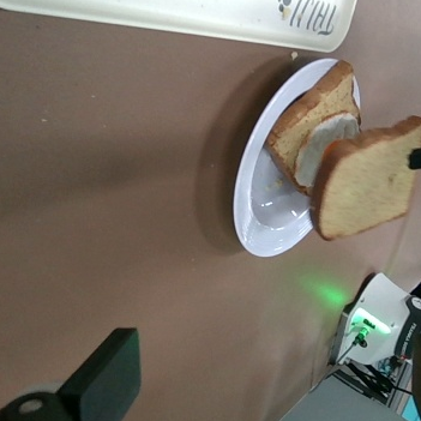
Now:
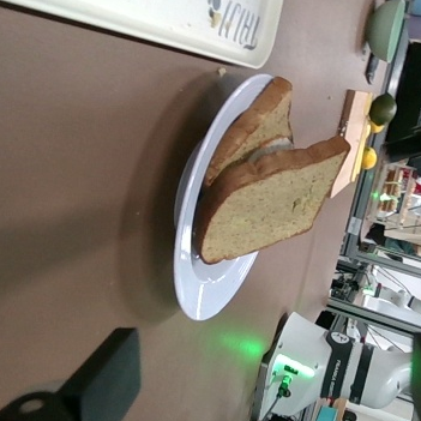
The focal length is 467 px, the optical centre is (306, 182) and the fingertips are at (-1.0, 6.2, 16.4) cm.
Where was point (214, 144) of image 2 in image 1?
[273, 116]
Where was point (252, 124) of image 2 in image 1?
[313, 101]
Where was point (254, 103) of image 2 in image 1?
[318, 83]
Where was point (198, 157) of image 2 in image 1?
[257, 126]
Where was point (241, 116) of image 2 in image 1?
[305, 94]
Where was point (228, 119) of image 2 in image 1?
[288, 97]
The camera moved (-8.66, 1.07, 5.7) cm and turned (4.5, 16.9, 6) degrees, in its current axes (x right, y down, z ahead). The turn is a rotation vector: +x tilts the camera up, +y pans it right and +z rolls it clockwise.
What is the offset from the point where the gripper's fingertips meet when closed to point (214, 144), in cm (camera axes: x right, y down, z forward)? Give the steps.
Same point in image 1: (273, 116)
Lens distortion: small
With the camera's turn undone = (273, 116) rotated by (-4.5, -16.9, -6) degrees = (123, 162)
Parallax in x = 123 − 214 = -91 px
Pixels from centre = 123 − 306 = -183 px
Depth = (focal length × move right − pixels from centre × move ahead) ÷ parallax = (467 × (-8.66) − (-183) × 5.7) ÷ (-91) = (-4044.22 − (-1043.1)) ÷ (-91) = -3001.12 ÷ (-91) = 33.0 cm
Right of the camera = (x − centre x) × depth ÷ focal length = (214 − 306) × 33.0 ÷ 467 = -6.5 cm
Down from the camera = (y − centre y) × depth ÷ focal length = (144 − 182) × 33.0 ÷ 467 = -2.7 cm
Offset = (right, down, depth) − fingertips = (-6.5, -2.7, 33.0) − (-1.0, 6.2, 16.4) = (-5.5, -8.9, 16.6) cm
Between the fingers? no
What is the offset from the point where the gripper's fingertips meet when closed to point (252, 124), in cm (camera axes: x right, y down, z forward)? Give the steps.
Same point in image 1: (313, 101)
Lens distortion: small
With the camera's turn undone = (313, 101) rotated by (-4.5, -16.9, -6) degrees = (166, 143)
Parallax in x = 166 − 252 = -86 px
Pixels from centre = 166 − 306 = -140 px
Depth = (focal length × move right − pixels from centre × move ahead) ÷ parallax = (467 × (-8.66) − (-140) × 5.7) ÷ (-86) = (-4044.22 − (-798)) ÷ (-86) = -3246.22 ÷ (-86) = 37.7 cm
Right of the camera = (x − centre x) × depth ÷ focal length = (252 − 306) × 37.7 ÷ 467 = -4.4 cm
Down from the camera = (y − centre y) × depth ÷ focal length = (124 − 182) × 37.7 ÷ 467 = -4.7 cm
Offset = (right, down, depth) − fingertips = (-4.4, -4.7, 37.7) − (-1.0, 6.2, 16.4) = (-3.4, -10.9, 21.3) cm
Between the fingers? no
